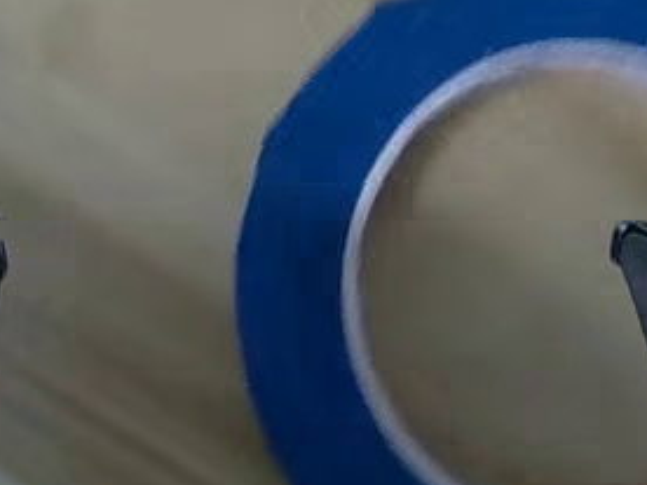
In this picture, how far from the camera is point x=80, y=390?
14.3cm from the camera.
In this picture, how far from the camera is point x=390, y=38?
14.6cm from the camera.
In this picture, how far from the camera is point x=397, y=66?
14.6cm from the camera.
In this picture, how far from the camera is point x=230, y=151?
14.5cm from the camera.
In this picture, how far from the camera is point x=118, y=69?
14.6cm from the camera.
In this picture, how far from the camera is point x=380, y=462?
14.5cm from the camera.
